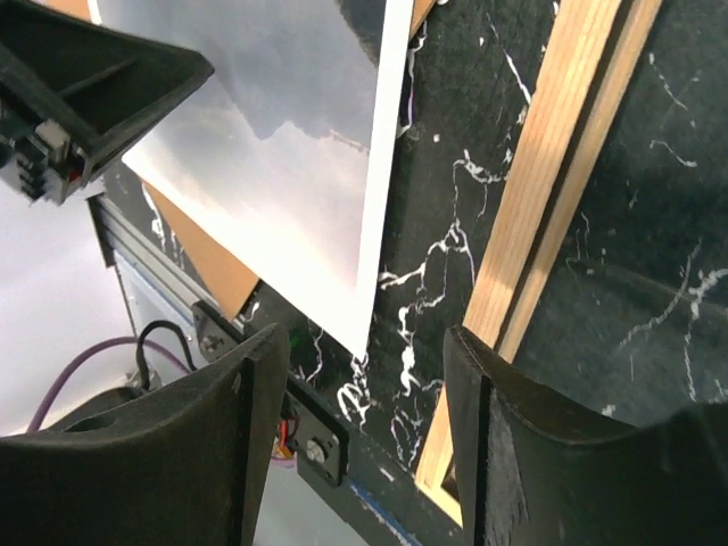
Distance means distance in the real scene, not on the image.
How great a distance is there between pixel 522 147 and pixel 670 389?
0.10 metres

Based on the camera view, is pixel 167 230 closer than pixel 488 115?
No

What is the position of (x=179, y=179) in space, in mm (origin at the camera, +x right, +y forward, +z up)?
(-134, 367, 68)

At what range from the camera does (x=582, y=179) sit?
143 millimetres

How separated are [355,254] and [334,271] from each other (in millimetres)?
23

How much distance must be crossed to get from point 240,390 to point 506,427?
5.3 cm

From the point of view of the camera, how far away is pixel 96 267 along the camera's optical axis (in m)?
0.61

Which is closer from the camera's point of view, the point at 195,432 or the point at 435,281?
the point at 195,432

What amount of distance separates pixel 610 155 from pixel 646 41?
32 mm

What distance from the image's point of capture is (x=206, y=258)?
0.39 meters

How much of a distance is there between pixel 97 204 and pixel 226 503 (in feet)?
1.84

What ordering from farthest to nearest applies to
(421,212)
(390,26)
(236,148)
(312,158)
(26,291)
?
(26,291) > (236,148) > (312,158) > (421,212) > (390,26)

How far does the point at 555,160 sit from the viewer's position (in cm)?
13.7

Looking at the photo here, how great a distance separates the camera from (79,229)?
568mm

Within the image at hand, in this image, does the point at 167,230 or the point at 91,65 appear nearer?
the point at 91,65

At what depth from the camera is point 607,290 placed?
16.2 centimetres

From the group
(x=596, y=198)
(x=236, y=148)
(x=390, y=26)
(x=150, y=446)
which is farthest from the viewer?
(x=236, y=148)

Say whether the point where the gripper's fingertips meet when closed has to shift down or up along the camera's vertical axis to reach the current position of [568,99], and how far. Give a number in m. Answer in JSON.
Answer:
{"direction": "up", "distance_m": 0.065}

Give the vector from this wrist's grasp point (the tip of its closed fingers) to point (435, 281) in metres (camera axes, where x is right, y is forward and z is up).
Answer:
(0.032, 0.072, 0.015)

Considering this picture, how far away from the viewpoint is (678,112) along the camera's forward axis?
0.420 feet

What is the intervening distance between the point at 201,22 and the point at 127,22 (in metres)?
0.10

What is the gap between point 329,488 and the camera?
40.5 centimetres

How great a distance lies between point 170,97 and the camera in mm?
236

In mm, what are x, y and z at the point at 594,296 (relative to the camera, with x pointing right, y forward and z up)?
(80, 167, -8)

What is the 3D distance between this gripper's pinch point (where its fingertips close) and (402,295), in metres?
0.10

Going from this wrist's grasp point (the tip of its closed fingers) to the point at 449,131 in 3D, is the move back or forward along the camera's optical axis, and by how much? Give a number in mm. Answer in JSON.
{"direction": "forward", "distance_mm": 35}

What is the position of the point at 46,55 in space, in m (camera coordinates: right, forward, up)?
(-0.130, 0.208, 0.089)
